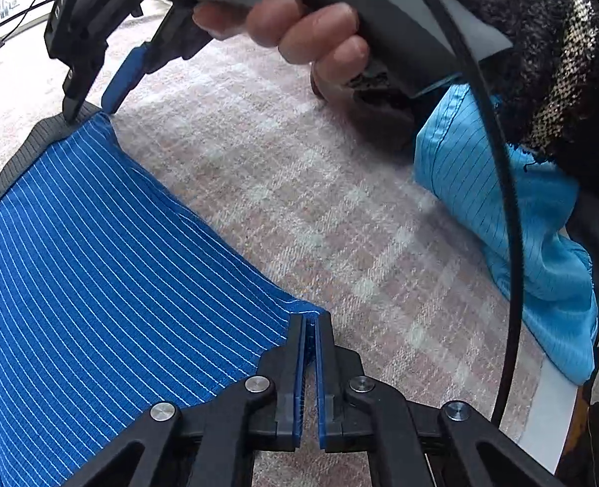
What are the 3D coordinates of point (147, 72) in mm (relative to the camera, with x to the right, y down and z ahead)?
(-96, -105, 151)

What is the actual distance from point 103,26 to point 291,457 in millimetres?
218

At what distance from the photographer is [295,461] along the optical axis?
11.5 centimetres

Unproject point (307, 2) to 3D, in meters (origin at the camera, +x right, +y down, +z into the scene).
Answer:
(0.001, -0.070, 0.069)

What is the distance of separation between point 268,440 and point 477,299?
183 mm

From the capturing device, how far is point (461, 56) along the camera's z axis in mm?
59

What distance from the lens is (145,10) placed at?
0.944 feet

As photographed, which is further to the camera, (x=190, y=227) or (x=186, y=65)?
(x=186, y=65)

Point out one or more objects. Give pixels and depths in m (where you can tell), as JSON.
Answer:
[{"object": "pink plaid blanket", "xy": [319, 214], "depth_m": 0.187}, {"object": "light blue garment", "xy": [545, 241]}]

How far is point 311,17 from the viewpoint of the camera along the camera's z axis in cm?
6.9

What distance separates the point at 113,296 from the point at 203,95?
0.174 metres

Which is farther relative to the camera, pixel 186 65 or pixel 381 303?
pixel 186 65

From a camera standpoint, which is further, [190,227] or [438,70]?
[190,227]

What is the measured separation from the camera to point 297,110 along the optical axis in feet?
0.767

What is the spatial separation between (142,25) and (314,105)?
9.92 inches

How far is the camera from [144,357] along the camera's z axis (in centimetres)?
11.3

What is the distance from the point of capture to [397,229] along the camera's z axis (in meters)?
0.198

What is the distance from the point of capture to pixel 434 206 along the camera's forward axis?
0.220 m
